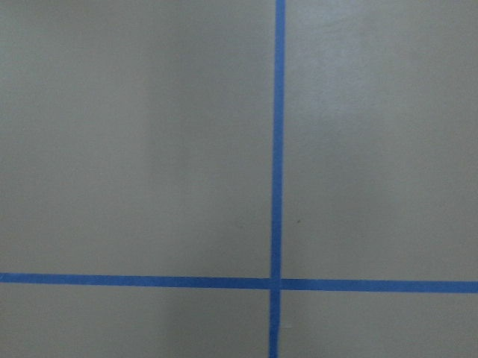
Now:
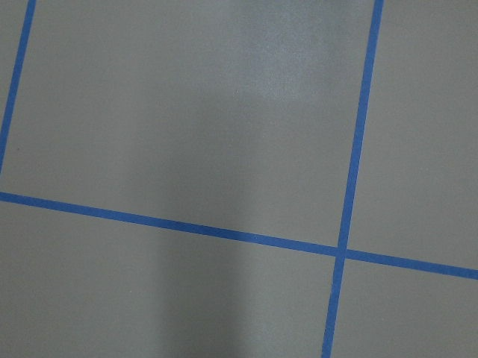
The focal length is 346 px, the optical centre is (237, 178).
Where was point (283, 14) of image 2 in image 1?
out of view
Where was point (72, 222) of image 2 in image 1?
[387, 303]
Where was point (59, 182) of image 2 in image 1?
[359, 253]
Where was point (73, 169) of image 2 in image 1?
[374, 234]
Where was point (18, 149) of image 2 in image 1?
[296, 220]
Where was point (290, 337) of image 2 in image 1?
out of view
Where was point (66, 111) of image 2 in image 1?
[348, 164]
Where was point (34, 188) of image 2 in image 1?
[328, 265]
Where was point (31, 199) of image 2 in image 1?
[327, 280]
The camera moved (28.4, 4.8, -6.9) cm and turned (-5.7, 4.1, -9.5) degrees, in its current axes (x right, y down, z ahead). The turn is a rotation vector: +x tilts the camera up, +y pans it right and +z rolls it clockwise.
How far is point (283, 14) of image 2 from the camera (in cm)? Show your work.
In image 1: out of view, so can't triangulate
Depth by eye ~ 39.6 cm
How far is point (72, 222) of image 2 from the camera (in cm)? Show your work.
In image 1: (387, 303)
Lens distortion: small
Without the rotation = (387, 303) rotated by (5.7, -4.1, 9.5) degrees = (336, 282)
Parallax in x = 336 - 72 = 264 px
Pixels from centre = 336 - 237 = 99 px
Depth = (focal length * move right - pixels from centre * move ahead) / parallax = (346 * 28.4 - 99 * (-6.9)) / 264 = (9826.4 - (-683.1)) / 264 = 10509.5 / 264 = 39.8 cm
